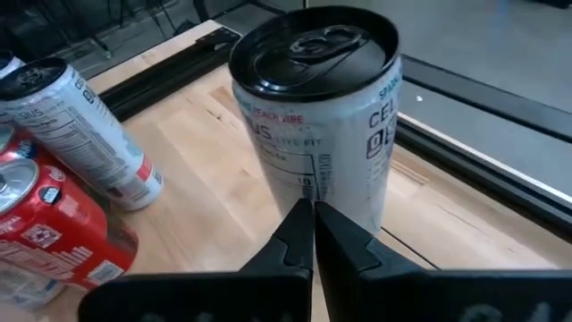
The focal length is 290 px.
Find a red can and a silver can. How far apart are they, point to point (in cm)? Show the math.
Red can: pixel (68, 242), depth ≈ 21.2 cm
Silver can: pixel (29, 290), depth ≈ 24.7 cm
Difference across the image ≈ 7.9 cm
Depth difference = 24.7 - 21.2 = 3.5 cm
Total distance = √(difference across the image² + depth difference²) = √(7.9² + 3.5²) = 8.6 cm
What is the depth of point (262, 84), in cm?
8.6
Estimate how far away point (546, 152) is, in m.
1.277
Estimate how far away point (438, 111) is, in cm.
153.6
